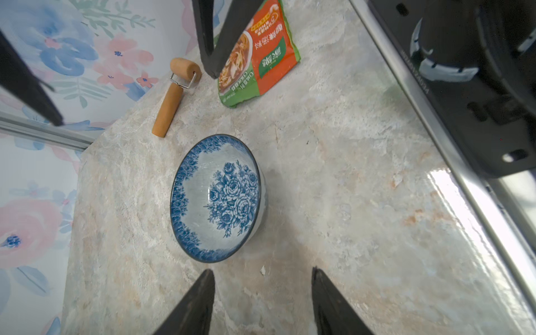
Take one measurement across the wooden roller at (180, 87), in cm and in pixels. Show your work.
Physical size ~ 11.2 cm
Endpoints: (170, 126), (188, 60)
Size in pixels = sqrt((188 - 170)**2 + (126 - 60)**2) = 68 px
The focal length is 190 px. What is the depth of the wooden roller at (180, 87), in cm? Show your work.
Depth = focal length * physical size / size in pixels = 190 * 11.2 / 68 = 31.3 cm
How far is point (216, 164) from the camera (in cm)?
23.1
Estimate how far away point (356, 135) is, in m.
0.184
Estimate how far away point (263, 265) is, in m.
0.205
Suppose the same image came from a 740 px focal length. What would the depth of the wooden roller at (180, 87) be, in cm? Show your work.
Depth = focal length * physical size / size in pixels = 740 * 11.2 / 68 = 121.9 cm
